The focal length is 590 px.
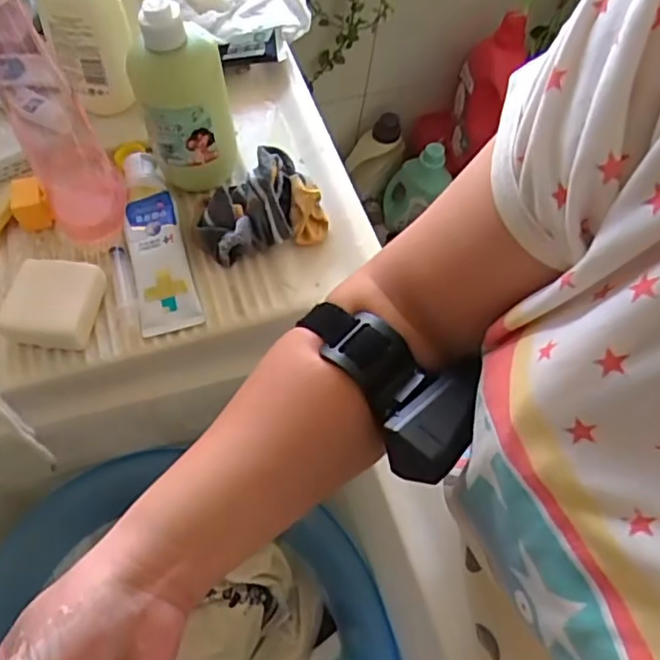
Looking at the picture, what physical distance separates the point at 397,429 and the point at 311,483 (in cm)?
5.5

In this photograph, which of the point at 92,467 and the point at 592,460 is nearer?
the point at 592,460

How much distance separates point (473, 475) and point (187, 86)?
0.317 meters

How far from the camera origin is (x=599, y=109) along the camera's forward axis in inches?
8.58

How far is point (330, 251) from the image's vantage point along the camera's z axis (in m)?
0.483

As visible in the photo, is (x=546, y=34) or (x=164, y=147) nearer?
(x=164, y=147)

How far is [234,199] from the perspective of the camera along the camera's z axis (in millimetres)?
456

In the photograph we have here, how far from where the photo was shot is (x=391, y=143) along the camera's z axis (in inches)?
65.33

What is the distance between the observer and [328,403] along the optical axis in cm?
30.5

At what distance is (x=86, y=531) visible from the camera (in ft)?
1.835

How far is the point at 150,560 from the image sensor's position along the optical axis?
26.8 centimetres

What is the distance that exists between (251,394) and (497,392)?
0.119 m

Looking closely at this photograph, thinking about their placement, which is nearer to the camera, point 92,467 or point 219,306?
point 219,306

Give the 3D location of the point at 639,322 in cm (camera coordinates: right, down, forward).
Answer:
(10.2, -0.2, 21.5)

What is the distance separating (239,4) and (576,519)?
53.7cm

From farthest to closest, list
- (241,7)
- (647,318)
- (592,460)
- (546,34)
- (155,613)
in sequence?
1. (546,34)
2. (241,7)
3. (155,613)
4. (592,460)
5. (647,318)

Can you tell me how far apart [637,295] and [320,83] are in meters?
1.402

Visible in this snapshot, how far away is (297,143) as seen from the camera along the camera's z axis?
54.3 cm

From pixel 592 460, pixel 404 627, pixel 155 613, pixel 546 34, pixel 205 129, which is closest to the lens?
pixel 592 460

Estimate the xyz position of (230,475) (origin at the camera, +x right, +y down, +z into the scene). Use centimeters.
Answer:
(-5.0, 7.2, 28.9)

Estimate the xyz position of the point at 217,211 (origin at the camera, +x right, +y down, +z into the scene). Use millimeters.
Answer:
(-89, -92, 451)

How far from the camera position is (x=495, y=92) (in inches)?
58.43

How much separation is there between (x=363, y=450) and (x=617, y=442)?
0.419 feet
